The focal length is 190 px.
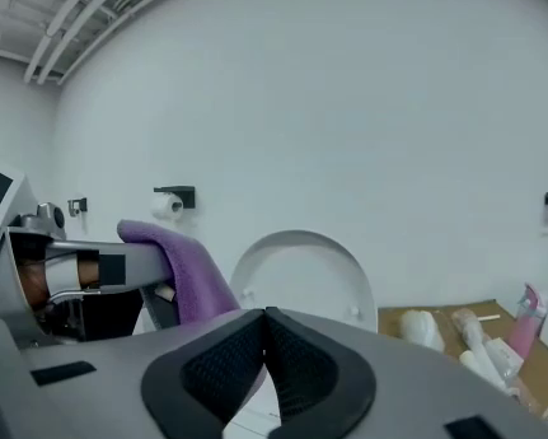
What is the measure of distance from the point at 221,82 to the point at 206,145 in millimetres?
289

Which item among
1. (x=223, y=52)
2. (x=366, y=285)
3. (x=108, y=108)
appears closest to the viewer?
(x=366, y=285)

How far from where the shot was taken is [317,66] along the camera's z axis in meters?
0.59

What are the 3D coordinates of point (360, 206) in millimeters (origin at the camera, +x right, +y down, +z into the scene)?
(290, -42, 617)

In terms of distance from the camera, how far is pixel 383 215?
0.60 m

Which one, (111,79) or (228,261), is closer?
(228,261)

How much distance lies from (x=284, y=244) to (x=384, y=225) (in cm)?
38.7

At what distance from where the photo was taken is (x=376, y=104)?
1.834 feet

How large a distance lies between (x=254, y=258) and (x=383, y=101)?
2.172 feet

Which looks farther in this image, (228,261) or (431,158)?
(228,261)

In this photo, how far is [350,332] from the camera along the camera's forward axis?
79mm

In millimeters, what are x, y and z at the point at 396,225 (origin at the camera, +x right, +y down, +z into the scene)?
(410, 23, 590)

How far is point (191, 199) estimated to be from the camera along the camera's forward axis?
789 mm

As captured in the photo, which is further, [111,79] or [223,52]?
[111,79]

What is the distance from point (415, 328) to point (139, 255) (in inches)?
23.89

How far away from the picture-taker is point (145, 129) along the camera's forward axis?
0.84 metres

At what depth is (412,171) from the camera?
556mm

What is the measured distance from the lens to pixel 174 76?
0.76 m

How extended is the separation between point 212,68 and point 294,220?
0.77 meters

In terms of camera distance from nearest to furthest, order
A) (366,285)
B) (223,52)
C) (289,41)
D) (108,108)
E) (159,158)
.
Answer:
1. (366,285)
2. (289,41)
3. (223,52)
4. (159,158)
5. (108,108)

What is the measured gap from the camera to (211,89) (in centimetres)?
71.6

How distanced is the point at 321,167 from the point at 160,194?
663mm

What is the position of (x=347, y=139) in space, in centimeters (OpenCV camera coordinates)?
(25.1, -27.0, 60.3)
